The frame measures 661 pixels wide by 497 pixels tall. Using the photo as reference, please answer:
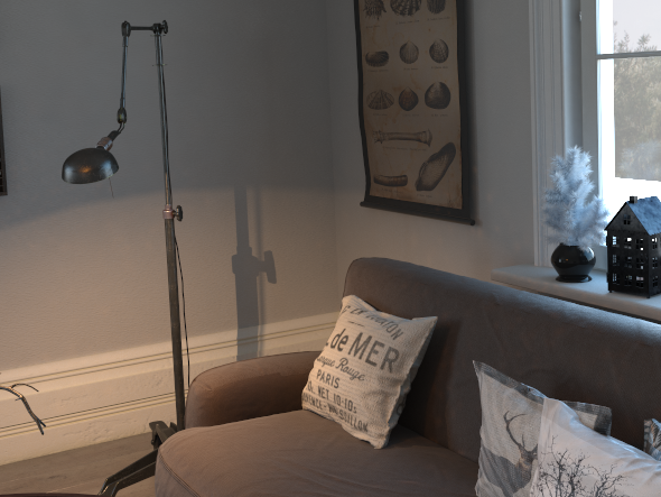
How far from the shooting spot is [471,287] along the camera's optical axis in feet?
9.15

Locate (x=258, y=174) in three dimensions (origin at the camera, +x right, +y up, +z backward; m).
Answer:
(-0.32, 0.32, -4.36)

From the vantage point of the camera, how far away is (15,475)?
3.84 meters

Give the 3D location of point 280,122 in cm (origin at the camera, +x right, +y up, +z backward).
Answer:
(-22, 55, -437)

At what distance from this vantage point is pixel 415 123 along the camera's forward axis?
3833 mm

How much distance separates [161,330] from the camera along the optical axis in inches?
167

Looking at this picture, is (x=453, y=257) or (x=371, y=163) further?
(x=371, y=163)

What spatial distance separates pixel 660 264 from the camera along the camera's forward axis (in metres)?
2.77

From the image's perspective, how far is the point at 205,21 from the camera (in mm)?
4149

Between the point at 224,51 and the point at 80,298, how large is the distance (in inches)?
46.6

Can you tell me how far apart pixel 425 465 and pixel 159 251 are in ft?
6.36

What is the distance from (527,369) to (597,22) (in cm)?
119

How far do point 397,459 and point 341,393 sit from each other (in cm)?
30

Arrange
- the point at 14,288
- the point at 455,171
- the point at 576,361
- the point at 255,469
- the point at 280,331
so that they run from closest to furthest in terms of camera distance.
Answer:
1. the point at 576,361
2. the point at 255,469
3. the point at 455,171
4. the point at 14,288
5. the point at 280,331

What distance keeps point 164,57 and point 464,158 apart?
135 cm

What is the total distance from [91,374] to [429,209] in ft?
4.97

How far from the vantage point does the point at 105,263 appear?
4.08 metres

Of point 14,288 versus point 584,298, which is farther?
point 14,288

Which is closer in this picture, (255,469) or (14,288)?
(255,469)

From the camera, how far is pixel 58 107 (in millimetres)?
3908

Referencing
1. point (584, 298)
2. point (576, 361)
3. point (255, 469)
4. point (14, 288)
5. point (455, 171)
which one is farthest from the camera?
point (14, 288)

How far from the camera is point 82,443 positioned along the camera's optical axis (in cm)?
409

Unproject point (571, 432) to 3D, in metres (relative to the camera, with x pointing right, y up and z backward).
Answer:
(0.49, -0.37, -2.00)
